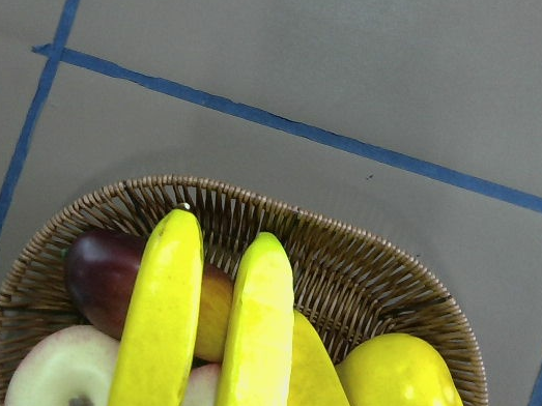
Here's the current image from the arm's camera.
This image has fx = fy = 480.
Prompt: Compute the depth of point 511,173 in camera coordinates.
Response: About 337 mm from the camera.

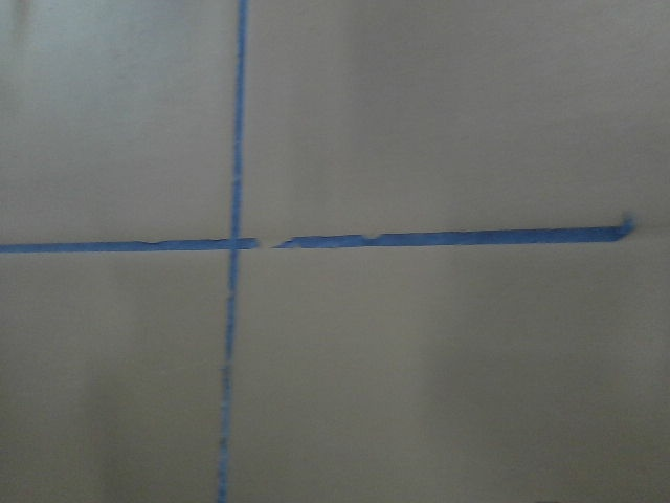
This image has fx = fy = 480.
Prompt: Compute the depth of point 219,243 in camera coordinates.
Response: About 443 mm from the camera.

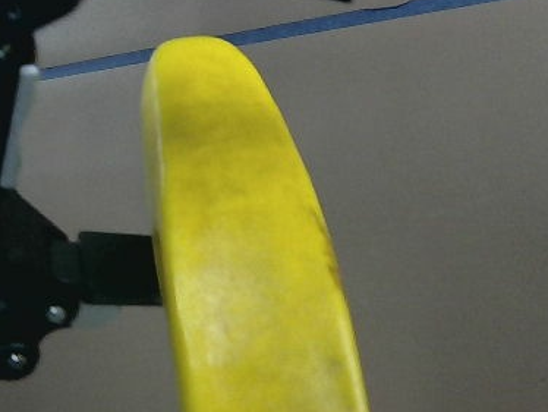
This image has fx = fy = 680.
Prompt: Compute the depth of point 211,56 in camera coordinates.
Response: About 165 mm from the camera.

